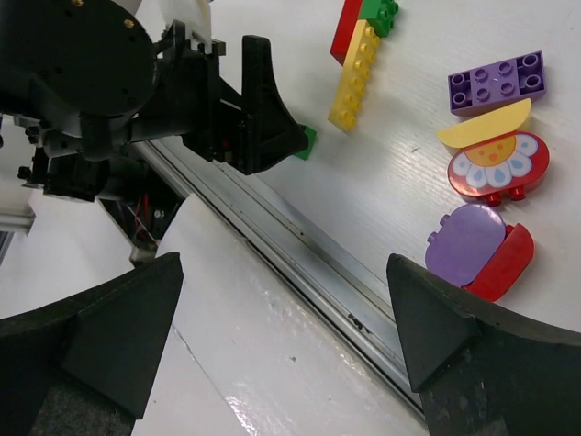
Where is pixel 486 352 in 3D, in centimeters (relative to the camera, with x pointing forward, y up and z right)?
(7.2, -2.7, 4.0)

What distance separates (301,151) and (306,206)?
0.184ft

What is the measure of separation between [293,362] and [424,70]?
11.55 inches

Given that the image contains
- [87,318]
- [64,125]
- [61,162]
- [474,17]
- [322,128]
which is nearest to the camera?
[87,318]

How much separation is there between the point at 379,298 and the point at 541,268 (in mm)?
125

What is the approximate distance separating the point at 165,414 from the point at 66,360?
0.432 metres

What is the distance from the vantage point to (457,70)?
0.975 feet

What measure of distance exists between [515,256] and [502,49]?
6.63 inches

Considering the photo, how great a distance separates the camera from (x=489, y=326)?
0.075m

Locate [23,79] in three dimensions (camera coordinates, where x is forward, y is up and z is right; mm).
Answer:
(163, 63, -121)

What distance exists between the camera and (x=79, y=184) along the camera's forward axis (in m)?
0.418

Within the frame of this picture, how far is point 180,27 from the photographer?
25.2cm

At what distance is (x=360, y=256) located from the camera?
12.84 inches

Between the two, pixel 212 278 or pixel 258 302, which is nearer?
pixel 258 302

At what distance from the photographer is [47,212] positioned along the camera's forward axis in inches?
27.06

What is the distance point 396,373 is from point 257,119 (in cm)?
23.6

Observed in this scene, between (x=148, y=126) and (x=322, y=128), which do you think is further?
(x=322, y=128)

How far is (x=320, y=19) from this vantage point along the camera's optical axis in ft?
1.265

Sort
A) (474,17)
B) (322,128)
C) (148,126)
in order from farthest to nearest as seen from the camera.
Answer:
(322,128), (474,17), (148,126)

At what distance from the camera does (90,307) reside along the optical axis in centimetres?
8.9

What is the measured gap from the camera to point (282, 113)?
11.65 inches

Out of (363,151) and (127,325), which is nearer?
(127,325)

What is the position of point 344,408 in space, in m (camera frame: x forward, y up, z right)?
(0.310, -0.164, 0.047)
